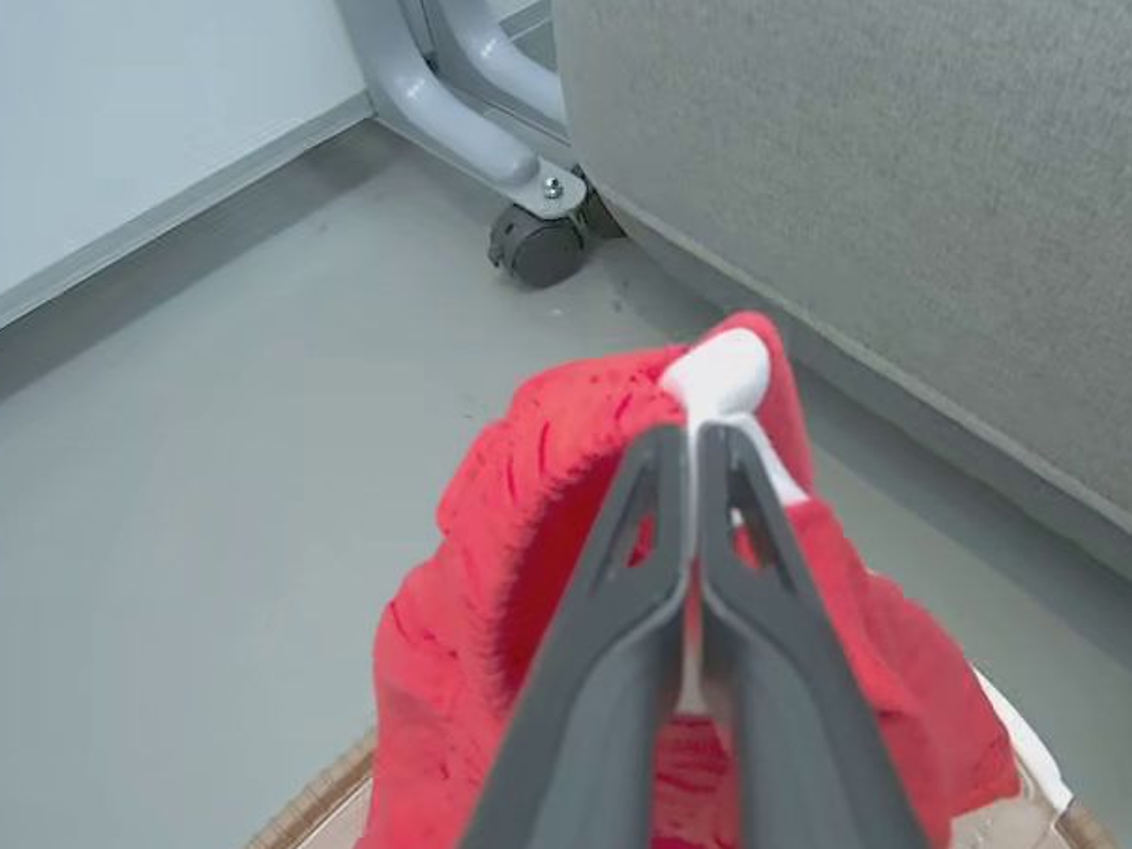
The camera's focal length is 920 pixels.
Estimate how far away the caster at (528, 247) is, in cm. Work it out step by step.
Real span ≈ 6.3 cm
Opposite edges: (490, 237), (581, 261)
Span in pixels = √((581 − 490)² + (261 − 237)²) = 94 px
Depth = focal length × real span / span in pixels = 920 × 6.3 / 94 = 61.7 cm
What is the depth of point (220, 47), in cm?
57.8
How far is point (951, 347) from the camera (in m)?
0.387
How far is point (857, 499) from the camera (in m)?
0.519
